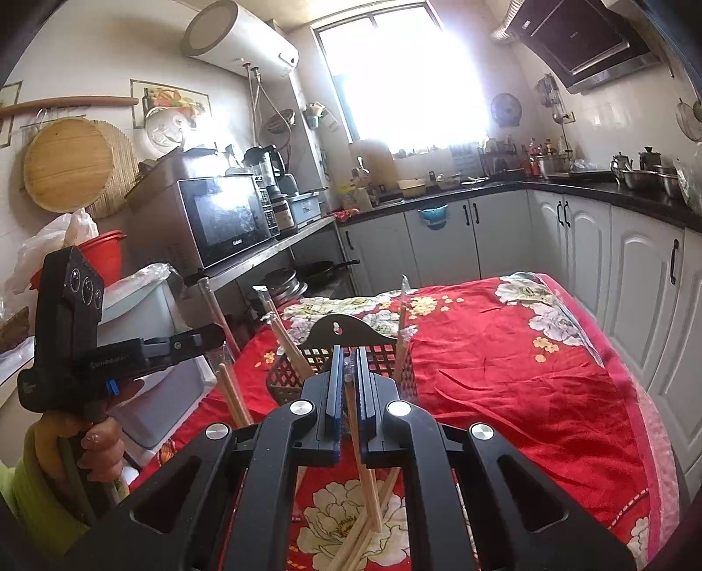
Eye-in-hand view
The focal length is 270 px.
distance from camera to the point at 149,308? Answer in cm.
I'd say 47.6 centimeters.
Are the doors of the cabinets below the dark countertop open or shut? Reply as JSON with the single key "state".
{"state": "shut"}
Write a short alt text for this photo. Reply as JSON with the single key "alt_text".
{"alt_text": "Wide-angle view of a kitchen with a gripper in front of a table covered by a floral cloth, and a hand holding another device at the left"}
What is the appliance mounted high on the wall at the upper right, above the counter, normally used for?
It is normally used to draw away smoke, steam and smells from cooking.
